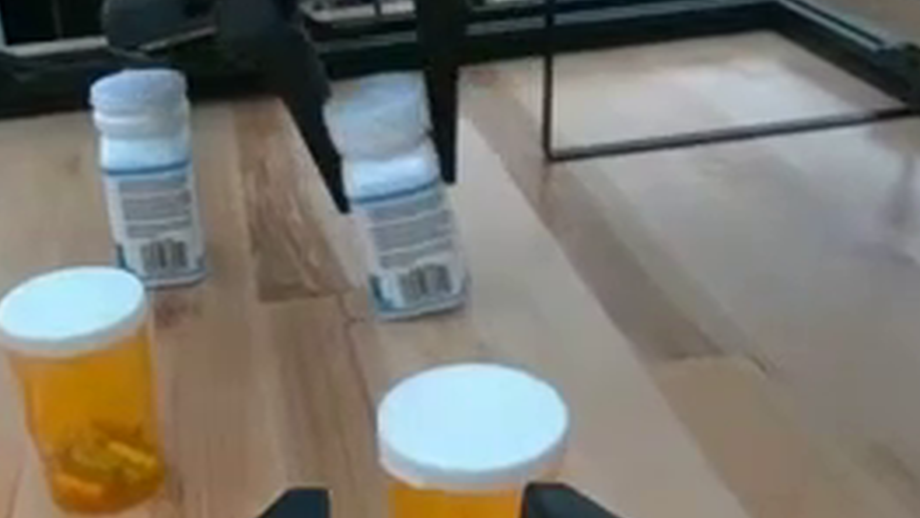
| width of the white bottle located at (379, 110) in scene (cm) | 3.5 |
